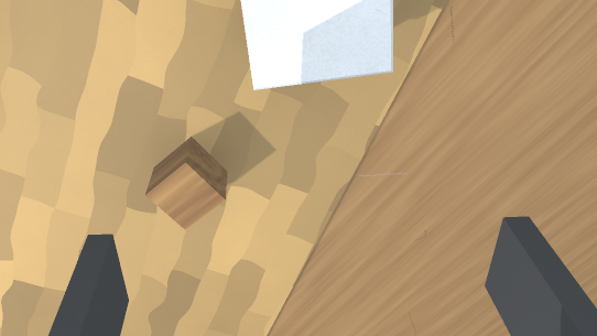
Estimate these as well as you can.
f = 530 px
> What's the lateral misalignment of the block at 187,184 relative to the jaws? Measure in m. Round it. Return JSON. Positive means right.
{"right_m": -0.04}
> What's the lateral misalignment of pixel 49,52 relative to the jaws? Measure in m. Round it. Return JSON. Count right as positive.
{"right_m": -0.08}
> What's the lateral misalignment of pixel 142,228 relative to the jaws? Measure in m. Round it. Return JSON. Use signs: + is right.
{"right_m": -0.06}
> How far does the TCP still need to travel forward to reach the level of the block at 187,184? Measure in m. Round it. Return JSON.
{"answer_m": 0.06}
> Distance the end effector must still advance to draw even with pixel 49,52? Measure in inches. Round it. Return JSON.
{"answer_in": 3}
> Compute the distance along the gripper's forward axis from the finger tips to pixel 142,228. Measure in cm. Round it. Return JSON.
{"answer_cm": 8}
